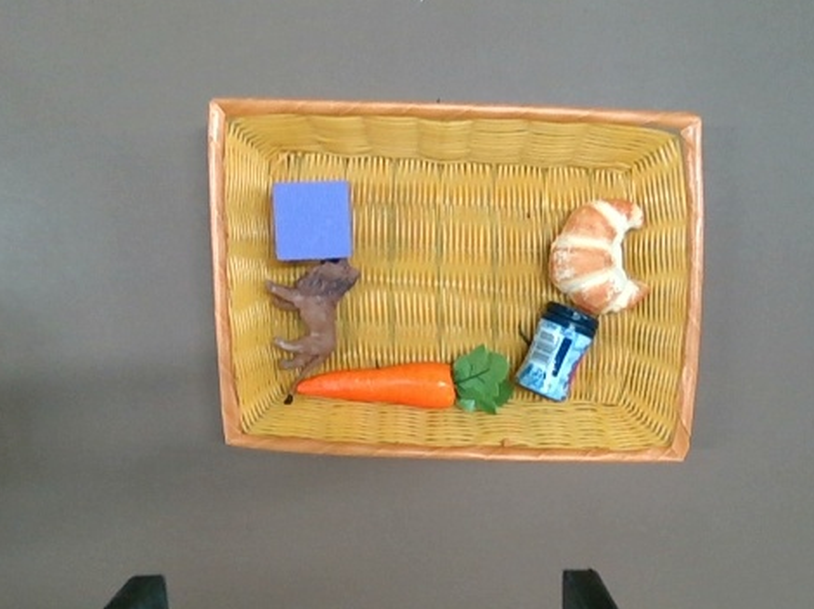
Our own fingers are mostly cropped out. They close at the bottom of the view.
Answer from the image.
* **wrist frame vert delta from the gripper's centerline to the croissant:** 0.09 meters up
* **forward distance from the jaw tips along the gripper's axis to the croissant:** 0.40 meters
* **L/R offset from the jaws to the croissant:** 0.16 meters right
